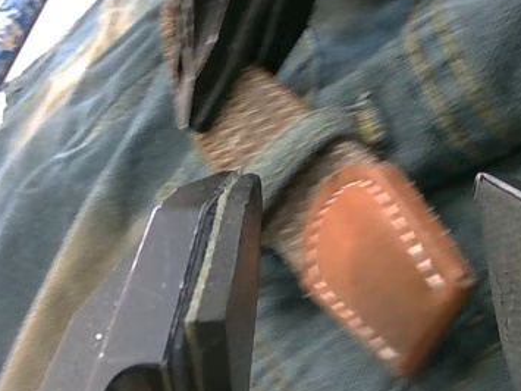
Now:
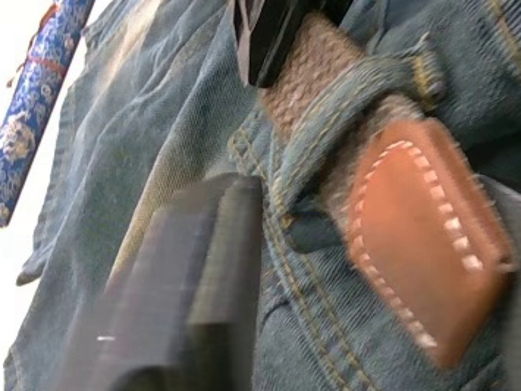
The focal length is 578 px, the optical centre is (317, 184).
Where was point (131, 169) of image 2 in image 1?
[49, 222]
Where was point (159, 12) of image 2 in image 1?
[87, 72]
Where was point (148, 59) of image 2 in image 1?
[74, 116]
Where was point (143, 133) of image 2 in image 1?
[65, 187]
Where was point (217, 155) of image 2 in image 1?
[145, 207]
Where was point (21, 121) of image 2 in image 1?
out of view
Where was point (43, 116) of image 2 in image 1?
out of view
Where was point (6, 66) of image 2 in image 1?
out of view
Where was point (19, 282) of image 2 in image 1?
out of view
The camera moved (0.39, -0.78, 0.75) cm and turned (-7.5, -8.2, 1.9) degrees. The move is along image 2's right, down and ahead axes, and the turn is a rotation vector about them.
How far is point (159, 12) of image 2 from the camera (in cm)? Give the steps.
Match in image 1: (87, 72)
Lens distortion: small
Without the rotation = (87, 72) rotated by (7.5, 8.2, -1.9) degrees = (168, 4)
Shift in x = 168 - 159 = 9 px, too small to triangulate
Estimated depth ≈ 38.9 cm
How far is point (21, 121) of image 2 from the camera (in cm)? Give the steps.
Match in image 1: out of view, so can't triangulate
Estimated depth ≈ 59.5 cm
